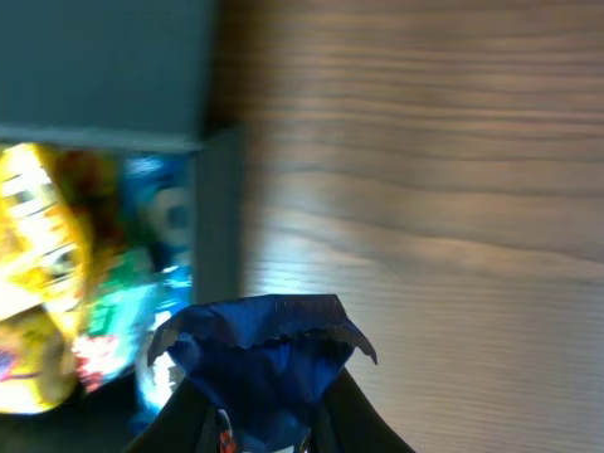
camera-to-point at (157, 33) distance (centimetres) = 14
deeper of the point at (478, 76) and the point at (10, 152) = point at (478, 76)
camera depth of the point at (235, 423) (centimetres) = 7
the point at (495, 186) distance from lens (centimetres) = 22
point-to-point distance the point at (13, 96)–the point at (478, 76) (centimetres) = 20
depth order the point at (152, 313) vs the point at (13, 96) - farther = point at (152, 313)
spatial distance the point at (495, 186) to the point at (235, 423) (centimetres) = 19
